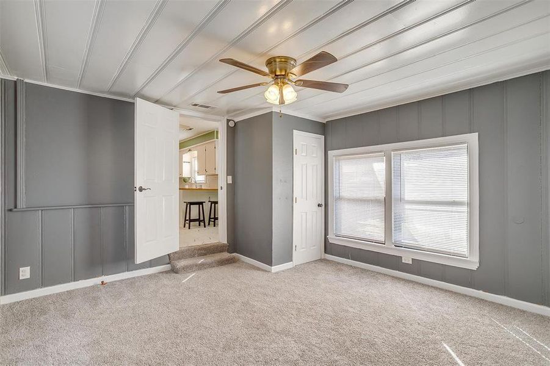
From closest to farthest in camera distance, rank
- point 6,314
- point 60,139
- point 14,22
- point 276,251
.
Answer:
point 14,22
point 6,314
point 60,139
point 276,251

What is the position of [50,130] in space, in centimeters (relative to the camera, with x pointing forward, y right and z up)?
(310, -252, 59)

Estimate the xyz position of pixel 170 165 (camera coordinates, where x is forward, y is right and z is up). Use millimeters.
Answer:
(3789, -1438, 240)

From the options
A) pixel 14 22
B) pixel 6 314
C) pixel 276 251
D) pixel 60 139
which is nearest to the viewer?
pixel 14 22

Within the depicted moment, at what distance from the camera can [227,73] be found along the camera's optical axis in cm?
272

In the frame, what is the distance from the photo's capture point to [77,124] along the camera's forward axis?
3277mm

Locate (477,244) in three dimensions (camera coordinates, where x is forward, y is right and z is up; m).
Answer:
(3.05, 2.25, -0.68)

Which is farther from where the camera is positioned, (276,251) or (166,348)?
(276,251)

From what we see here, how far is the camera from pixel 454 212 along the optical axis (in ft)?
10.6

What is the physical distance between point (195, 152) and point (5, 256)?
5241mm

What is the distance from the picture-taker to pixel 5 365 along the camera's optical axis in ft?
6.10

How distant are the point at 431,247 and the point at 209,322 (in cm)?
274

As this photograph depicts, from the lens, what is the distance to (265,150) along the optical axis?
4.07 metres

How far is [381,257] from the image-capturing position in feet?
12.9

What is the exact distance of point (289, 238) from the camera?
13.7 feet

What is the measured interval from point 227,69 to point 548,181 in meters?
3.23

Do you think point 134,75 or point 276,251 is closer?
point 134,75

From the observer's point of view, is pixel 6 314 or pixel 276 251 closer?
pixel 6 314

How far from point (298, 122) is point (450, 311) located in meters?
3.05

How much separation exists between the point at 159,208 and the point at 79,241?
3.11ft

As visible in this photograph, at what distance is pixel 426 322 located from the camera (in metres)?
2.48

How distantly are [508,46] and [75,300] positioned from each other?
470 cm

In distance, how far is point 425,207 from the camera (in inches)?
137
